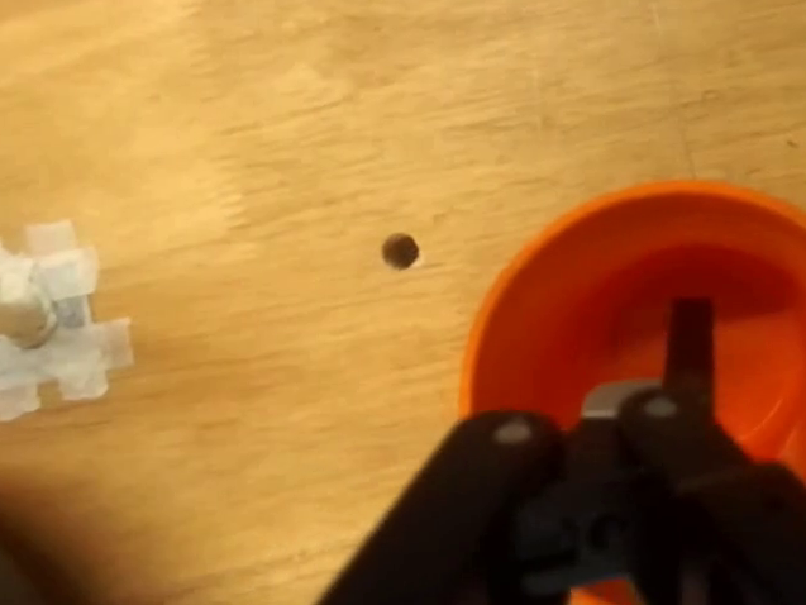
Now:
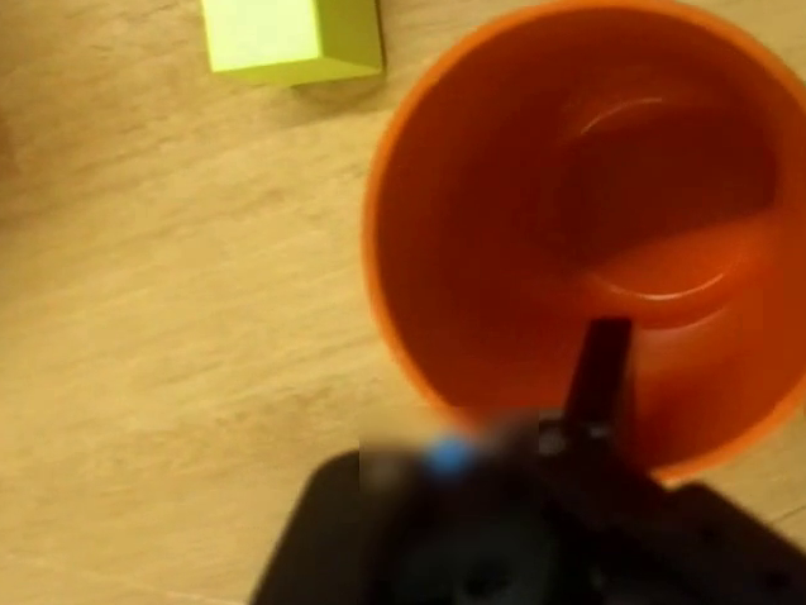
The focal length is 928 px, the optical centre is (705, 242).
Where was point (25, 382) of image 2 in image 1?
out of view
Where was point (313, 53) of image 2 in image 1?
out of view
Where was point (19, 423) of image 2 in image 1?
out of view
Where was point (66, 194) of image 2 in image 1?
out of view
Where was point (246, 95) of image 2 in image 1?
out of view
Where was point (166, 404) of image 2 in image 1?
out of view
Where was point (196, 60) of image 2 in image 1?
out of view
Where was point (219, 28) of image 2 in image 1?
out of view
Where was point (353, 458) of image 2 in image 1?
on the gripper
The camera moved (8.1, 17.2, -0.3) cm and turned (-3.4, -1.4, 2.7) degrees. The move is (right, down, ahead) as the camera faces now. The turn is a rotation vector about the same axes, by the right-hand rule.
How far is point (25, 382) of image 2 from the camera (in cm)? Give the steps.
Match in image 1: out of view, so can't triangulate
Depth ≈ 26.0 cm
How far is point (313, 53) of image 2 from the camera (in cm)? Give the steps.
Match in image 1: out of view, so can't triangulate
Depth ≈ 22.3 cm
